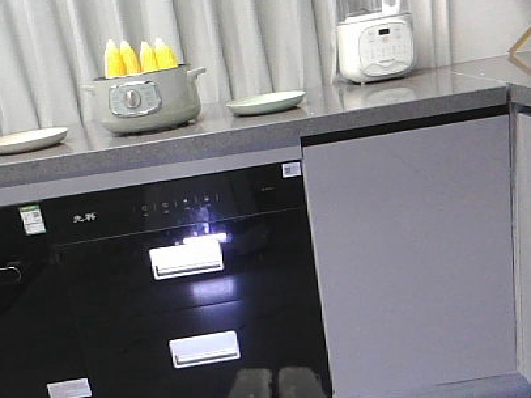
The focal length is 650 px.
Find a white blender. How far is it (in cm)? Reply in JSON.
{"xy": [376, 51], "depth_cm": 177.7}
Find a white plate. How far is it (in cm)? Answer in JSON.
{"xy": [45, 136], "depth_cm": 153.4}
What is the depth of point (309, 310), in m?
1.579
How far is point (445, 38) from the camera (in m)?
1.961
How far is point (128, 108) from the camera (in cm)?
148.7
